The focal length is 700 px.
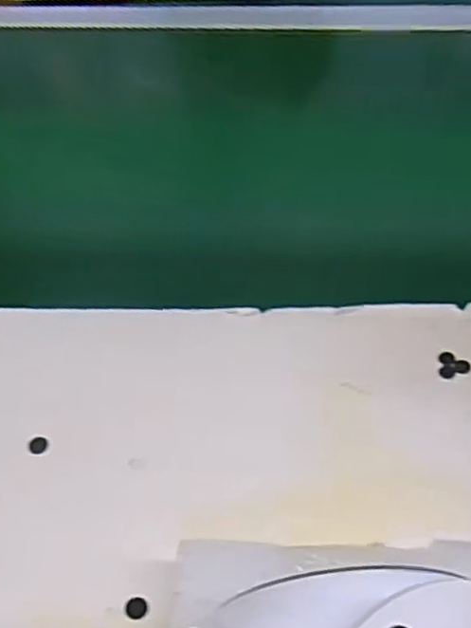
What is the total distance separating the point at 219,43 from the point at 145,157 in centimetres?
22.2

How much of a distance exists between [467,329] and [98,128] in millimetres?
973

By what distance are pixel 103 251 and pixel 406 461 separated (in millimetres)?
1041

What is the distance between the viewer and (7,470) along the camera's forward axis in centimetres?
36.3

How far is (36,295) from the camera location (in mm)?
1306

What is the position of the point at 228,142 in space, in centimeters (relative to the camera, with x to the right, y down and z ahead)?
(-0.9, -29.2, 129.0)

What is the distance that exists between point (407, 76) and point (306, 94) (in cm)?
16.9

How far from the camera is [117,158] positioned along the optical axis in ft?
4.213

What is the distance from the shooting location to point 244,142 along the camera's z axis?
129.2 cm

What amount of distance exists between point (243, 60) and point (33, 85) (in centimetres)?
34.2

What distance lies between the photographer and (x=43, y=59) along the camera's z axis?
3.901 feet

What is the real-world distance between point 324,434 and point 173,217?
1.001 metres

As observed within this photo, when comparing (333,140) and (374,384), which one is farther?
(333,140)

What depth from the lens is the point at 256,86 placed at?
1.245m

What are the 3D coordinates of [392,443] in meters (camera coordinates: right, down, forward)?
(0.085, 0.070, 0.368)

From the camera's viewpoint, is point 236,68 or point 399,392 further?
point 236,68

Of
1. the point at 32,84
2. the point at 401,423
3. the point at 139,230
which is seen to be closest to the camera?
the point at 401,423

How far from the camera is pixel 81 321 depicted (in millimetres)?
414

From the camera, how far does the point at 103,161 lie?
1279 millimetres

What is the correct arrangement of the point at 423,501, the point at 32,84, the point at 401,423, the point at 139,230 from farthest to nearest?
the point at 139,230, the point at 32,84, the point at 401,423, the point at 423,501

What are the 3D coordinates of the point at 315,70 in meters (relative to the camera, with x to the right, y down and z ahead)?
(0.135, -0.396, 1.237)

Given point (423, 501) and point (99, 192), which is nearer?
point (423, 501)

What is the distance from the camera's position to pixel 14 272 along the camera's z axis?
1288mm
